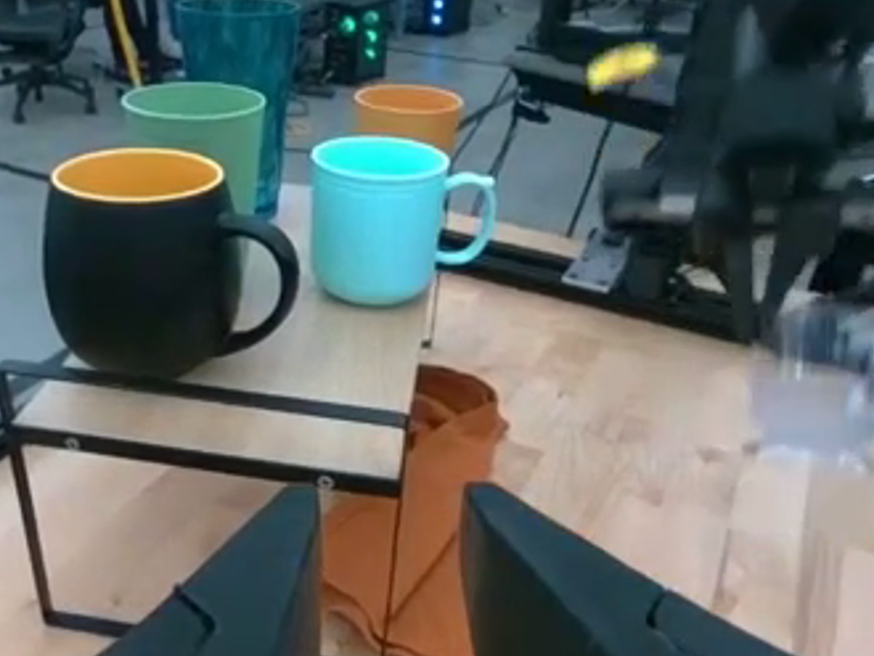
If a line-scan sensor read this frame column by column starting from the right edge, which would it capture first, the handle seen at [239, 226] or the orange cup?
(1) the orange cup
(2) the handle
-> 1
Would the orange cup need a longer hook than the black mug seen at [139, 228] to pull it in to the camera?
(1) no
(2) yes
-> 2
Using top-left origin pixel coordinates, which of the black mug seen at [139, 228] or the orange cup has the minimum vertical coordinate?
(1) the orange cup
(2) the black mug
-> 1
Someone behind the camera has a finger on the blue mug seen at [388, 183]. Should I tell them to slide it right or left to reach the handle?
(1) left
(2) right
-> 1
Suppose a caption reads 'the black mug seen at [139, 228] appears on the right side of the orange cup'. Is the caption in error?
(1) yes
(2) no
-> 1
